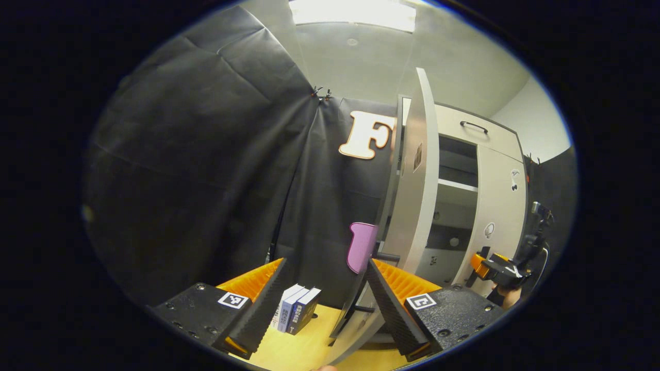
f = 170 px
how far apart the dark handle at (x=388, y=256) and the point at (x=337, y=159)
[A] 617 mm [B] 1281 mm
A
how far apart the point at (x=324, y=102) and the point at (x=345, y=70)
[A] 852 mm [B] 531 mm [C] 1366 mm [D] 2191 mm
C
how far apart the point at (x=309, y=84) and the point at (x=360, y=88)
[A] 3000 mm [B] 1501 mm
B
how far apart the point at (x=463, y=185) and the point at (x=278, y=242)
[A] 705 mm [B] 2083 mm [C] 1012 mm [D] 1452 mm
A
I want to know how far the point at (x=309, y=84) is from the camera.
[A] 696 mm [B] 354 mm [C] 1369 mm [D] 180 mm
A
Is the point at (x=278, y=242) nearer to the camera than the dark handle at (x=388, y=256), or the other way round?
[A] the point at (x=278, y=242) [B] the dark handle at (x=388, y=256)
B
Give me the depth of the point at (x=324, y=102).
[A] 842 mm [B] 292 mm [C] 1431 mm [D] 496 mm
A
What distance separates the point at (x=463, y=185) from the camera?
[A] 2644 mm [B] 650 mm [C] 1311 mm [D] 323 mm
D
